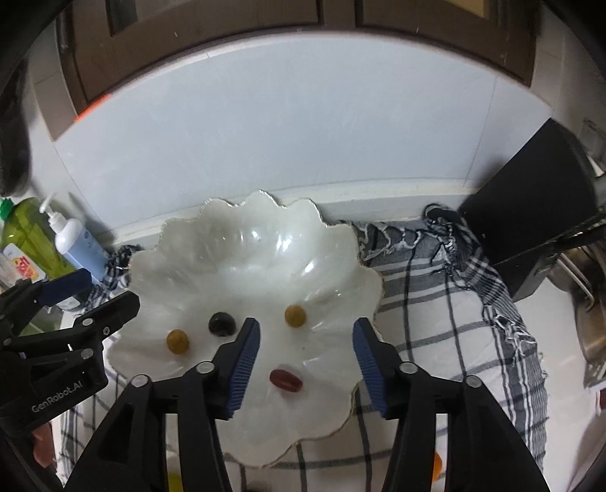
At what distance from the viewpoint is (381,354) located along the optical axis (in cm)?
8.5

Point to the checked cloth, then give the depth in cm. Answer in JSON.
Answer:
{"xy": [455, 322], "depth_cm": 22.9}

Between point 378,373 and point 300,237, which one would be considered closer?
point 378,373

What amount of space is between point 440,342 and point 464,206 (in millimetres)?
213

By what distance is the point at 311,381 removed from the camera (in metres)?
0.19

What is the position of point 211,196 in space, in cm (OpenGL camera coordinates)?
(-12.5, 8.4, -27.9)

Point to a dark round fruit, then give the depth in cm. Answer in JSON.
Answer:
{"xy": [222, 324], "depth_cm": 21.9}

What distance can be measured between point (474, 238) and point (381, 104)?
223 millimetres

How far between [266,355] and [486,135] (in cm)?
40.9

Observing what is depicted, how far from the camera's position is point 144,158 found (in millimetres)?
211

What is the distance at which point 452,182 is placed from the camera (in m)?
0.30

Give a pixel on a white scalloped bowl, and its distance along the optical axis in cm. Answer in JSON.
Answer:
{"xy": [242, 257], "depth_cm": 28.3}

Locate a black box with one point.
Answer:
[530, 235]

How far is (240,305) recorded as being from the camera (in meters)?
0.26

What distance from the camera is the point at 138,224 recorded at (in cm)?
28.8

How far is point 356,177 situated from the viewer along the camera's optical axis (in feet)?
0.94

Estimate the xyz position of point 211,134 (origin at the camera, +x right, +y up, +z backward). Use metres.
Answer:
(-0.103, 0.136, -0.211)

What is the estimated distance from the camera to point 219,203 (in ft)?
0.89

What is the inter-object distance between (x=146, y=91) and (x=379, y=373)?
29.5 cm

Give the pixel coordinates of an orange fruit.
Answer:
(436, 464)

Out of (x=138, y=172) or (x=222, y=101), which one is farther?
(x=138, y=172)

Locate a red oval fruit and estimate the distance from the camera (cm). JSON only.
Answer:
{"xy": [286, 379], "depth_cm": 19.2}

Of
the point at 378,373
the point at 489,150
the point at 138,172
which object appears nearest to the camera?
the point at 378,373
